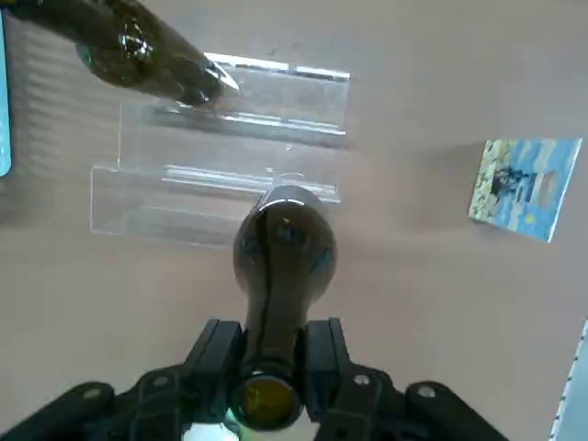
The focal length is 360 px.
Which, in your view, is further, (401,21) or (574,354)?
(574,354)

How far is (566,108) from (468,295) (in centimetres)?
32.1

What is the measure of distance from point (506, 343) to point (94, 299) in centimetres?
70.5

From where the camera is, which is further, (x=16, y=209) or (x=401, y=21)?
(x=16, y=209)

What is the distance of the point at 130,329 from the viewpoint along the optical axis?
602mm

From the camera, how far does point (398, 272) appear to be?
0.58 metres

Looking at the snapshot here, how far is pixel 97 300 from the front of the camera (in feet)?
1.94

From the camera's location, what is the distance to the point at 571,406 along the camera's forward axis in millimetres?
633

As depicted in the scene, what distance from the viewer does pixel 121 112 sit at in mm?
529

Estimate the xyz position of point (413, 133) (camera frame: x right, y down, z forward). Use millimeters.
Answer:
(177, -137, 536)

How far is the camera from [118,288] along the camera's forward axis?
58.6 cm

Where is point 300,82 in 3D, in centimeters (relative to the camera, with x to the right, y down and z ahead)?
(0.6, -20.9, 52.1)

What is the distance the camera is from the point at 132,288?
1.923 ft

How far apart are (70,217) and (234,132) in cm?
29.7

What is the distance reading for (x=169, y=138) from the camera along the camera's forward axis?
1.760ft

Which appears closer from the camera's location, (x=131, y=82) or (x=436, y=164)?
(x=131, y=82)

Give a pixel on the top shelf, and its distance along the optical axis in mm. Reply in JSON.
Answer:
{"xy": [275, 96], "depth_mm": 524}

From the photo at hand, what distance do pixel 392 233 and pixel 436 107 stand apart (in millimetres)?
201
